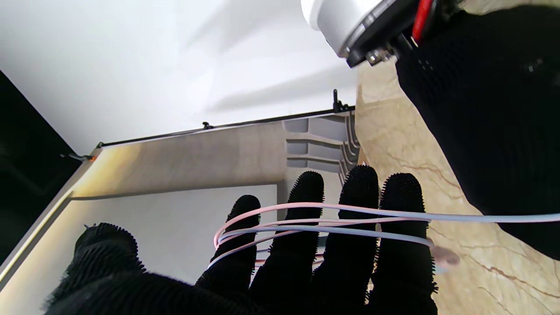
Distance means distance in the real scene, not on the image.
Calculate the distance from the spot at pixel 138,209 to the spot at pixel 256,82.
~1.09m
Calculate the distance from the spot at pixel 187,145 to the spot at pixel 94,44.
~1.06m
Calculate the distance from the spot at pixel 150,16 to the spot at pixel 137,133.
~0.91m
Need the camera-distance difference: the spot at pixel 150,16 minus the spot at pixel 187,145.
~0.30m
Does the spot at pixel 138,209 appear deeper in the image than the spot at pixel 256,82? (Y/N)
N
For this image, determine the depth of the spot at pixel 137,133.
~1.90m
